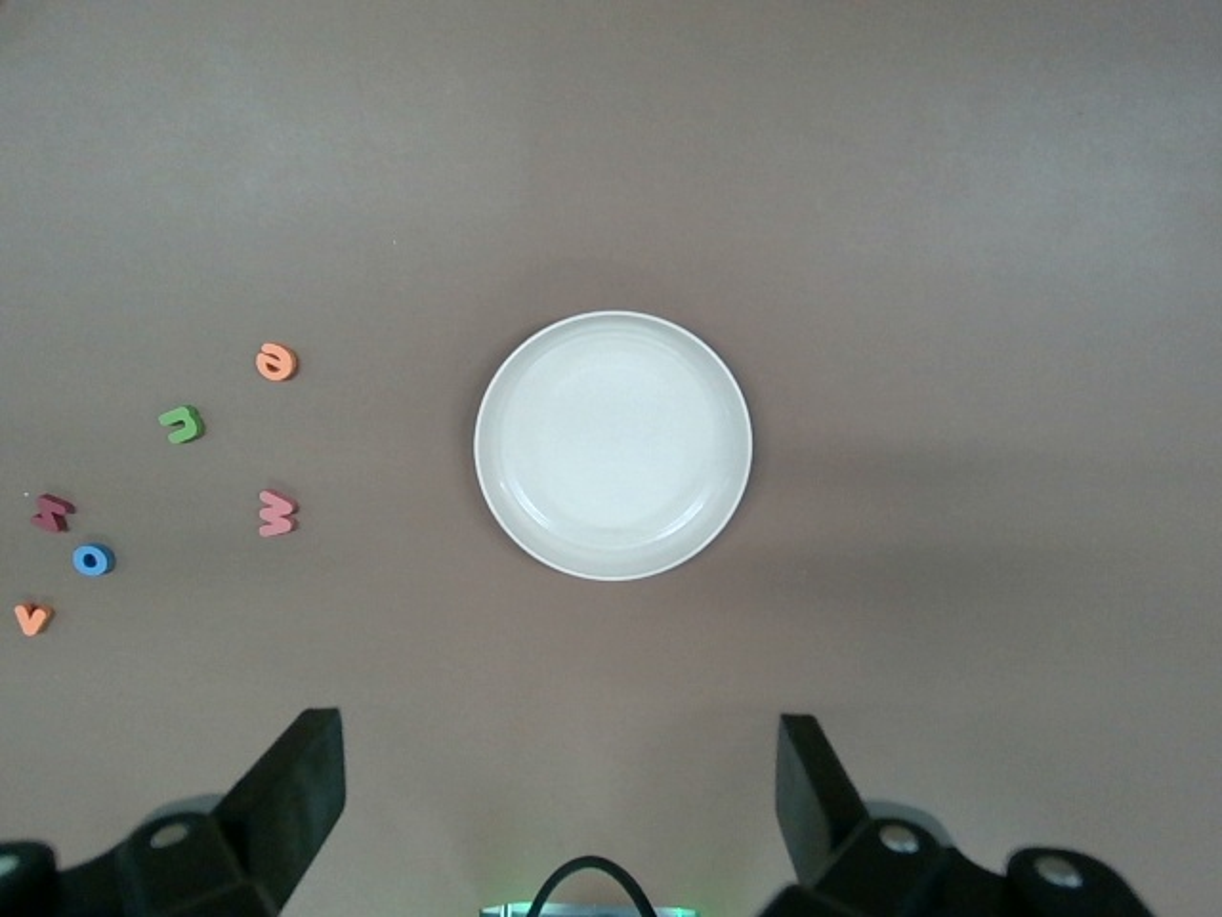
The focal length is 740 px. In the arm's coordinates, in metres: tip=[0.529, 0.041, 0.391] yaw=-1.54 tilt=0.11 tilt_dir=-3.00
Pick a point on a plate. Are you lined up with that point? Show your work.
Plate: at (613, 428)
Going straight down, the gripper lands at: (589, 425)
Gap right in the image ≈ 0.019 m
Gap up in the image ≈ -0.003 m
Image right, in the arm's axes = (cos(yaw), sin(yaw)) = (cos(-1.54), sin(-1.54)) = (0.031, -1.000)
Image up, in the arm's axes = (-sin(yaw), cos(yaw)) = (1.000, 0.031)
Move = gap right * image right + gap up * image up = 0.019 * (0.031, -1.000) + (-0.003) * (1.000, 0.031) = (-0.002, -0.019) m
New position = tip + move = (0.529, 0.041) + (-0.002, -0.019) = (0.527, 0.022) m
Length of the move = sqrt((-0.002)^2 + (-0.019)^2) = 0.019 m
Lined up (within 0.02 m)? 0.019 < 0.02, so yes
